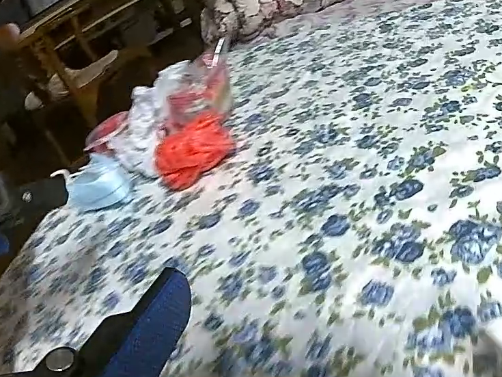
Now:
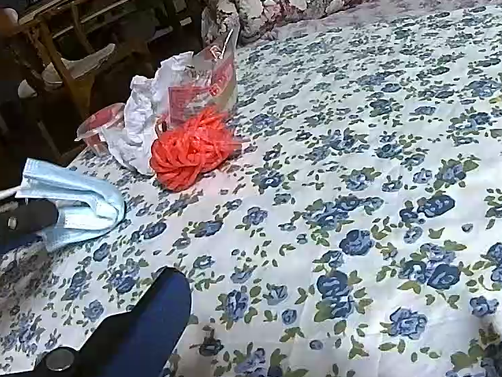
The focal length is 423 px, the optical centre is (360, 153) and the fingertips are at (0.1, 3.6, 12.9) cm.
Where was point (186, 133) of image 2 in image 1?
[185, 137]
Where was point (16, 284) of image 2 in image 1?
[39, 285]
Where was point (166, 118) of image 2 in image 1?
[167, 123]
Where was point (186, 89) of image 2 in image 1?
[183, 96]
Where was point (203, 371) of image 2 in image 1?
[206, 343]
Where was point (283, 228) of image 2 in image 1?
[273, 216]
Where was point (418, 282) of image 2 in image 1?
[387, 258]
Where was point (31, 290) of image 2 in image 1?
[54, 289]
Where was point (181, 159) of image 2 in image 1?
[182, 160]
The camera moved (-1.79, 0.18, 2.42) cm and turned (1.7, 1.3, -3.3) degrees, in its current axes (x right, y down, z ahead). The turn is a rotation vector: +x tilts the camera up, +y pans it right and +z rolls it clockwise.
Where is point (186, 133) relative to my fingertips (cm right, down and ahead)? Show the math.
In image 1: (185, 137)
Lens distortion: too large to triangulate
Estimated depth ≈ 25.3 cm
Right of the camera ≈ -11.1 cm
Down from the camera ≈ -1.2 cm
From the fingertips = (right, down, depth) - fingertips = (-11.1, -1.2, 25.3) - (0.1, 3.6, 12.9) = (-11.2, -4.8, 12.4) cm
Is that point where the fingertips would close? no
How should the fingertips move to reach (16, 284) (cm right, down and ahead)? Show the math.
In image 1: (39, 285)
Lens distortion: too large to triangulate
Estimated depth ≈ 21.0 cm
Right of the camera ≈ -24.0 cm
Down from the camera ≈ 9.2 cm
From the fingertips = (right, down, depth) - fingertips = (-24.0, 9.2, 21.0) - (0.1, 3.6, 12.9) = (-24.1, 5.6, 8.1) cm
Is that point where the fingertips would close? no
